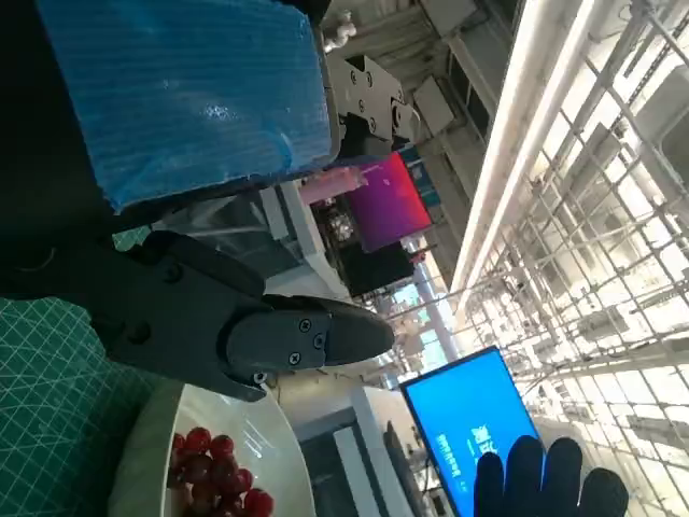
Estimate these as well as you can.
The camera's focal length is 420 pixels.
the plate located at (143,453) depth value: 23 centimetres.
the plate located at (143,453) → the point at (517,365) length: 572 centimetres.
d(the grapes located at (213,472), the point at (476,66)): 417 centimetres.
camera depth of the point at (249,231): 175 centimetres.
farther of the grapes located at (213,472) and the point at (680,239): The point at (680,239).
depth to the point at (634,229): 336 centimetres.
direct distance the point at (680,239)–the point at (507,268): 249 centimetres.
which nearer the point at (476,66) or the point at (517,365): The point at (476,66).
